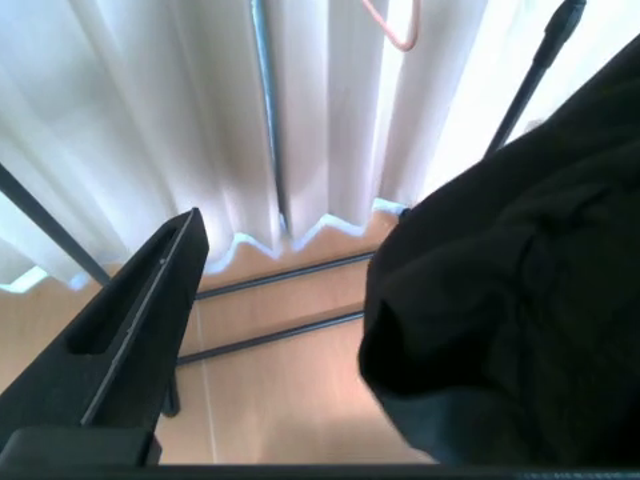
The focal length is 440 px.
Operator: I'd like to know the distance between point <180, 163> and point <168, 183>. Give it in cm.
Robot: 5.2 cm
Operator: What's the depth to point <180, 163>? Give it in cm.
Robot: 89.2 cm
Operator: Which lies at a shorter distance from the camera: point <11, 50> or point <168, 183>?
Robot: Point <11, 50>
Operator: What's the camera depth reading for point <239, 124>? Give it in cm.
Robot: 85.0 cm
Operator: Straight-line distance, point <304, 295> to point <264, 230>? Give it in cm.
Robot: 21.3 cm
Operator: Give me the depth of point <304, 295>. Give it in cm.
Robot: 121.9 cm
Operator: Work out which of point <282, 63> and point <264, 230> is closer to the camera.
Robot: Point <282, 63>
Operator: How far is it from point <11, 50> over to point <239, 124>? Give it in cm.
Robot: 35.9 cm
